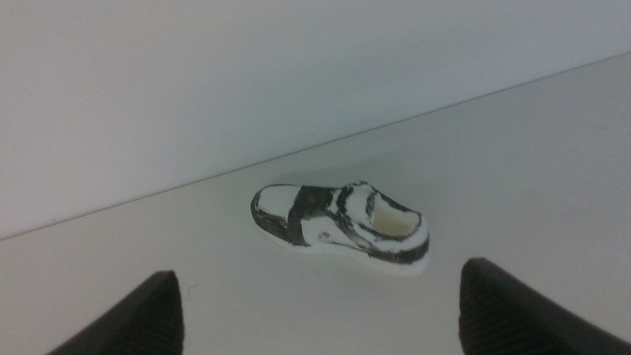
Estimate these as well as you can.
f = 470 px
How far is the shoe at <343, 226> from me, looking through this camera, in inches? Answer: 15.7
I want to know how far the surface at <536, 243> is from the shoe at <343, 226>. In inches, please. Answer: 7.1
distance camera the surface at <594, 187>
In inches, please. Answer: 18.5
